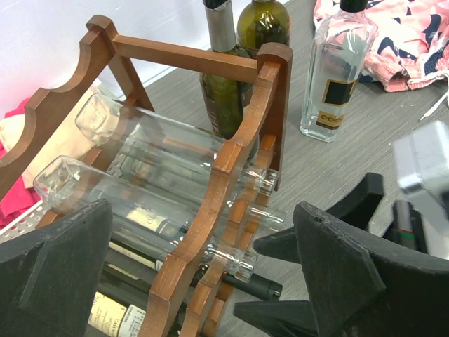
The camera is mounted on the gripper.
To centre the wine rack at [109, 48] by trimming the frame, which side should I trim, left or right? right
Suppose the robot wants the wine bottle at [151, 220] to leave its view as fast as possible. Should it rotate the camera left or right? right
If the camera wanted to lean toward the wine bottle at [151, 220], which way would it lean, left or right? left
